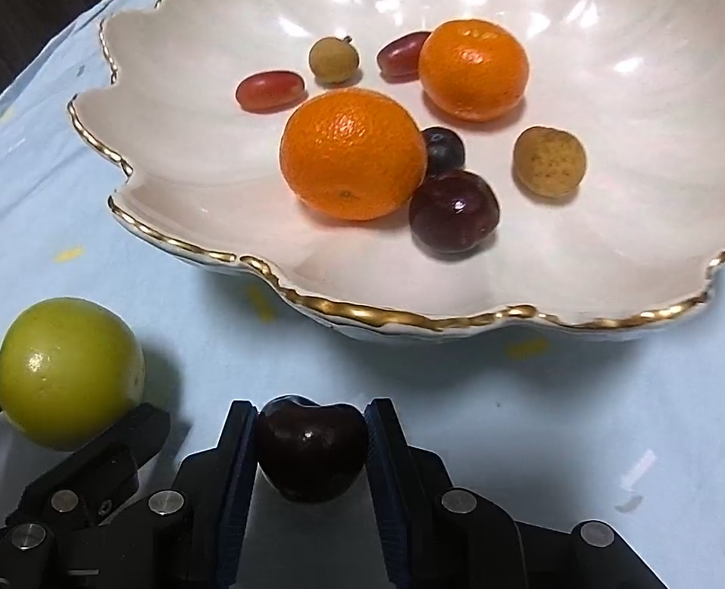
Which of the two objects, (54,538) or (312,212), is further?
(312,212)

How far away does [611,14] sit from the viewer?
0.188m

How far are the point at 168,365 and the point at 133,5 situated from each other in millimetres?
315

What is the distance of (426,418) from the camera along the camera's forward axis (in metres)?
0.141

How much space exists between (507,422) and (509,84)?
0.405 ft

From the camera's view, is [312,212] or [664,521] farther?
[312,212]

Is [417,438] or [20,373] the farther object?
[417,438]

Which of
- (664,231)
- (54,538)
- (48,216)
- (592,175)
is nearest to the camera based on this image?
(54,538)

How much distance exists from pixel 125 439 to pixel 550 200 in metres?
0.163

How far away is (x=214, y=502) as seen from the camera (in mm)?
78

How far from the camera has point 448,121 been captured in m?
0.187

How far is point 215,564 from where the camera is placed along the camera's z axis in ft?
0.212

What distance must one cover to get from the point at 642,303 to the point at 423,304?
0.068 meters

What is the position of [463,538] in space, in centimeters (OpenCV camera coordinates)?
(1.8, 4.2, 7.2)

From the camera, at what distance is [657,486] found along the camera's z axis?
0.119 metres

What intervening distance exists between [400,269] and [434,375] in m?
0.036

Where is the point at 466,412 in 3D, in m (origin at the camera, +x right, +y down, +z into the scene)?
(0.033, 0.037, 0.140)

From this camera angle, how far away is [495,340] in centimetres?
14.9

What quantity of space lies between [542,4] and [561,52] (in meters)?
0.035

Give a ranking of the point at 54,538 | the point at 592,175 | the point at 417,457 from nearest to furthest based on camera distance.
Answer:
the point at 54,538
the point at 417,457
the point at 592,175

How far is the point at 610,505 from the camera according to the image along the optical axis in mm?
120

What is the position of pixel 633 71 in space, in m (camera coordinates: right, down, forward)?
(0.137, -0.107, 0.183)

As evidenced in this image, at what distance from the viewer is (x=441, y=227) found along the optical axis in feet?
0.476
